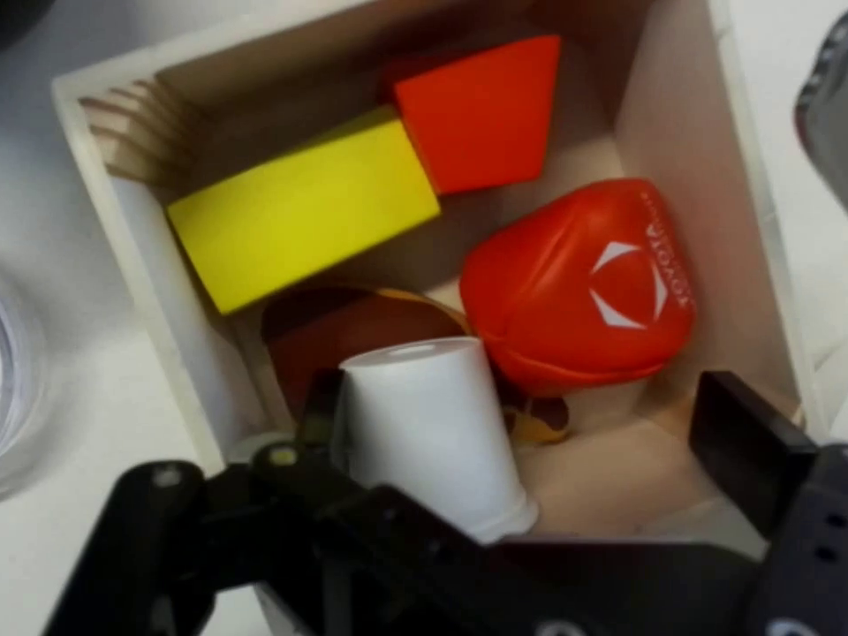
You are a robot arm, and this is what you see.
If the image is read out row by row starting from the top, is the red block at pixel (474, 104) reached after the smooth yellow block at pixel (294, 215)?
No

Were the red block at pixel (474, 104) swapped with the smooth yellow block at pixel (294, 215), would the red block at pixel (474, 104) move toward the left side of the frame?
Yes

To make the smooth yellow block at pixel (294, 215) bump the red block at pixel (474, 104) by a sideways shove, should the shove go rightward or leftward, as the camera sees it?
Rightward

